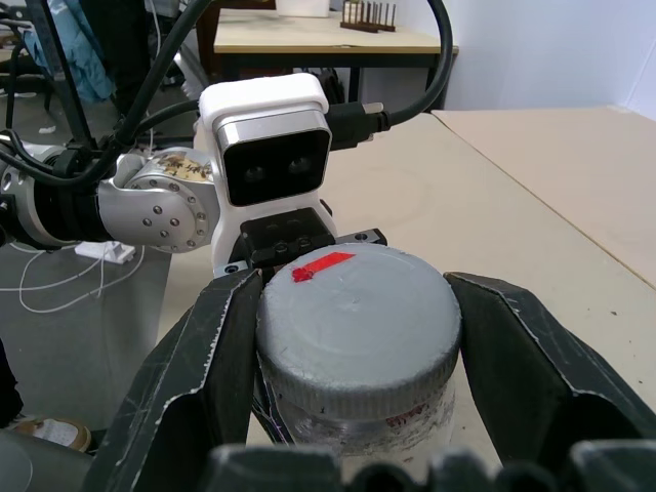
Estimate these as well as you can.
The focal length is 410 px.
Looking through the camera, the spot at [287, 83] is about 0.145 meters away.
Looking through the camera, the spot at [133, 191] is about 0.232 meters away.
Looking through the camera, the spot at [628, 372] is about 0.258 meters away.
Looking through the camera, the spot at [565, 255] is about 0.365 meters away.
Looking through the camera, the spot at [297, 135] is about 0.140 meters away.
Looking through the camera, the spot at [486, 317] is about 0.081 meters away.
